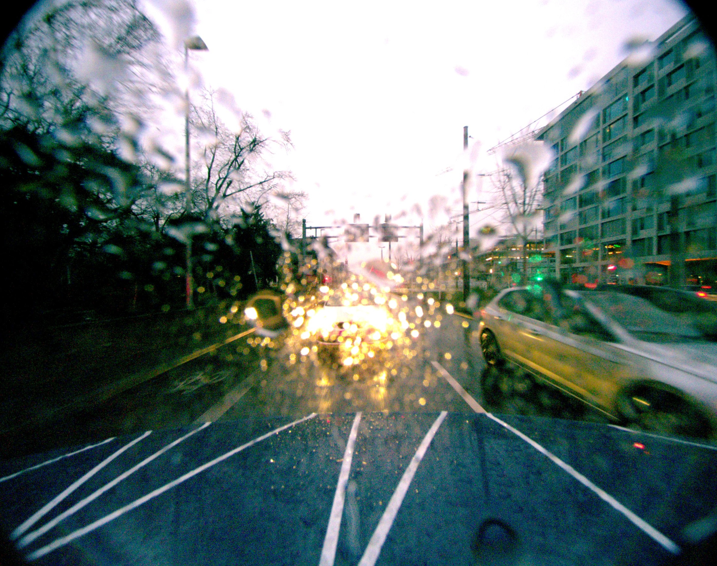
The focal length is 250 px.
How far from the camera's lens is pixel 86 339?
14.0 feet

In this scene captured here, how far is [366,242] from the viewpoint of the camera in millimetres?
24094

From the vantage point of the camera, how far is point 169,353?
19.5 ft

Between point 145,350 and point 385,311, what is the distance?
5292 mm

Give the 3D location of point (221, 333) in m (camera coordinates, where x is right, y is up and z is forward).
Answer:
(-4.48, -1.56, 8.16)

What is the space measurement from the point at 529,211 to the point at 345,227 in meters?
16.8

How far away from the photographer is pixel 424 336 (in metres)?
7.76

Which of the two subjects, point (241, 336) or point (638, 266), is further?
point (638, 266)

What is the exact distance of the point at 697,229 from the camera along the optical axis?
92.3 feet

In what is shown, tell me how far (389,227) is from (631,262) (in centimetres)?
3654

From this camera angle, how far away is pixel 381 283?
7527cm

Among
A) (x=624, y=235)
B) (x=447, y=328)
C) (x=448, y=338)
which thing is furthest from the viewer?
(x=624, y=235)

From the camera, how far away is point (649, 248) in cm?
3314

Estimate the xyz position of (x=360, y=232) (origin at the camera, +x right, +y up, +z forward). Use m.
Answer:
(0.03, 5.07, 23.76)

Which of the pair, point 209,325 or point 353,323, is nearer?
point 353,323

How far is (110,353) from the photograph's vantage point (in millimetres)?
4658

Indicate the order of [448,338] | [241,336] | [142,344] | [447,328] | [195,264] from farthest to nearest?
[195,264], [447,328], [241,336], [448,338], [142,344]

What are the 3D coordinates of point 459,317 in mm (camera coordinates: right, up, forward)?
(4362, -1369, 10975)

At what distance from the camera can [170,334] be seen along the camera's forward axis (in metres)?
6.13

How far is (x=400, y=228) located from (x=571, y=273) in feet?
127

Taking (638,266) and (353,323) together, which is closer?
(353,323)

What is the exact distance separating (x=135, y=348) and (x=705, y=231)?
1907 inches

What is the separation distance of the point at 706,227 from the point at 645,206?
277 inches
